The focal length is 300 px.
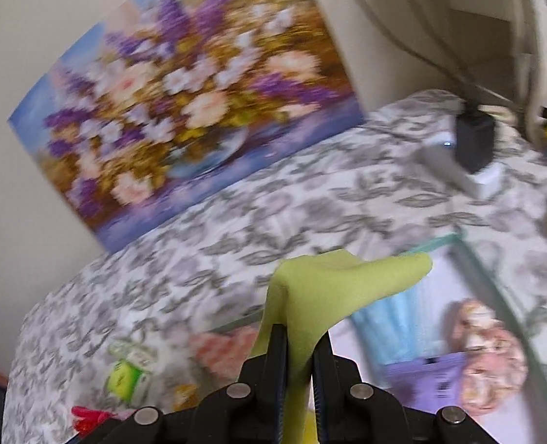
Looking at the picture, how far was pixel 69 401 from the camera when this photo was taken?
0.358m

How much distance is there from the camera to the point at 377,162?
0.419 m

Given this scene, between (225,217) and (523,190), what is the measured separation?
443 millimetres

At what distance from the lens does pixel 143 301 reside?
432 millimetres

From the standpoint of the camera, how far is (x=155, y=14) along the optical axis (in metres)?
0.371

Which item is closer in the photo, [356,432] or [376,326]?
[356,432]

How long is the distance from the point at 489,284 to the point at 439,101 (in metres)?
0.404

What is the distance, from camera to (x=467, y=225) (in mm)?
286

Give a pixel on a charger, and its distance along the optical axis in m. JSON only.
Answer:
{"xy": [476, 144], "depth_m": 0.263}

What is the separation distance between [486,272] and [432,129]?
29.2 centimetres

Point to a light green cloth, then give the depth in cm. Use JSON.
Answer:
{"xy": [303, 295], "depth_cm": 11.9}

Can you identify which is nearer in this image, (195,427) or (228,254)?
(195,427)

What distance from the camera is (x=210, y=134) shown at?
0.497 metres

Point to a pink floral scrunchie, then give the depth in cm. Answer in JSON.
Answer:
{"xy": [489, 363], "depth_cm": 15.6}

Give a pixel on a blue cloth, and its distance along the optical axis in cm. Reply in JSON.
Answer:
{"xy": [387, 323], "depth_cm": 22.9}

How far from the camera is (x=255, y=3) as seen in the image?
384 mm

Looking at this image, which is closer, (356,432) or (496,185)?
(356,432)

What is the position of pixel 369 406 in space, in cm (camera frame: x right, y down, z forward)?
(2.5, 4.8, 6.5)

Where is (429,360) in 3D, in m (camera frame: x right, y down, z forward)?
(0.117, 0.103, 0.187)

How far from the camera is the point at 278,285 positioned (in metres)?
0.128

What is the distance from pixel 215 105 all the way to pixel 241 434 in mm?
488
